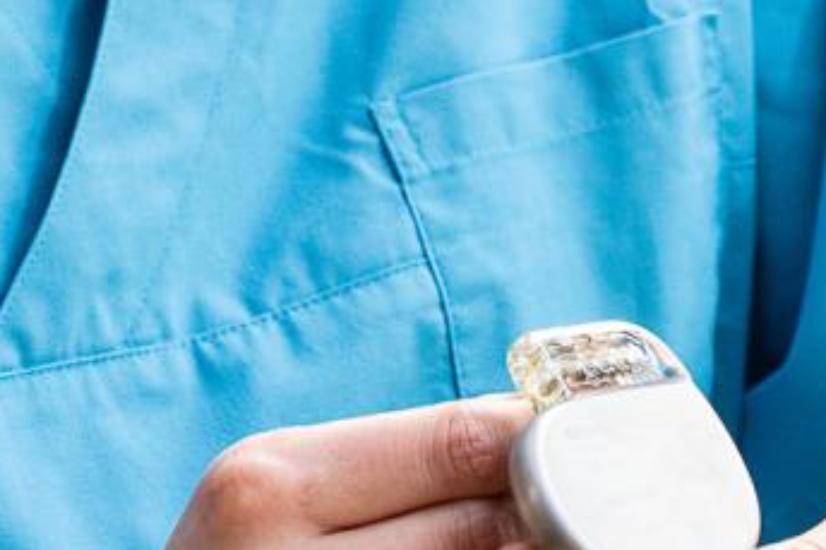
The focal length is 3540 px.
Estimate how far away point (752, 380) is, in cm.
115.3
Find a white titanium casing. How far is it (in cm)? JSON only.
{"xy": [625, 459], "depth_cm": 78.6}
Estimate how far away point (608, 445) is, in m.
0.786
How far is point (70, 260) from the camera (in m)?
0.971
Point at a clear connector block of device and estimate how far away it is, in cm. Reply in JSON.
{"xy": [589, 361], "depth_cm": 81.1}
